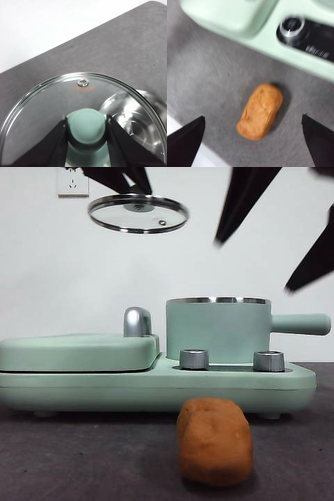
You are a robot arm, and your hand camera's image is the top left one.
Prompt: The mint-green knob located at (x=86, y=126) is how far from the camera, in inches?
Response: 4.3

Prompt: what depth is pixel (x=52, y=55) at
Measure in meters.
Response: 0.581

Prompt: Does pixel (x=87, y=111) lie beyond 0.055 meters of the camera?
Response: Yes.

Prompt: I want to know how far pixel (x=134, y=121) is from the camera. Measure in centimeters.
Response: 16.7

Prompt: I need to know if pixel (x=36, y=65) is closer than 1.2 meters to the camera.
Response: Yes.

